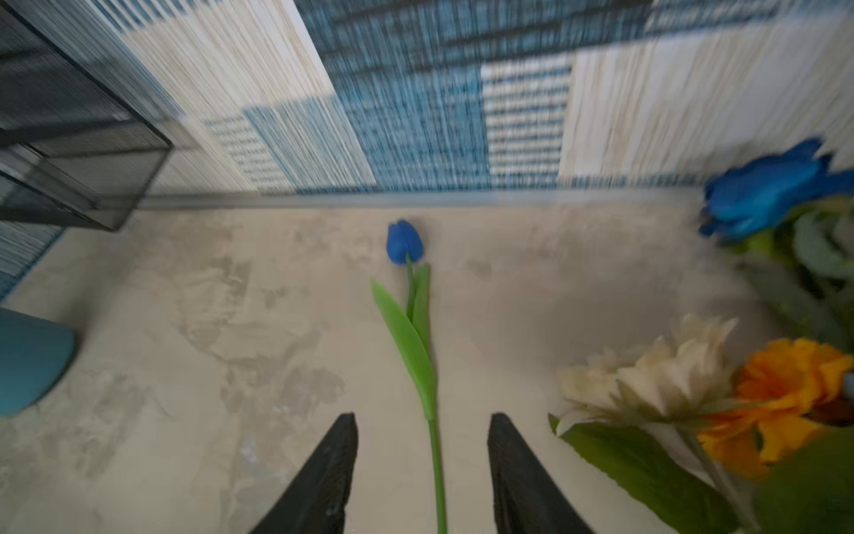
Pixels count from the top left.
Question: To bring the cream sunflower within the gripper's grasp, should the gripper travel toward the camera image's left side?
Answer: No

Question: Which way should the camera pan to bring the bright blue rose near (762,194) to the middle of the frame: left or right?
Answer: Right

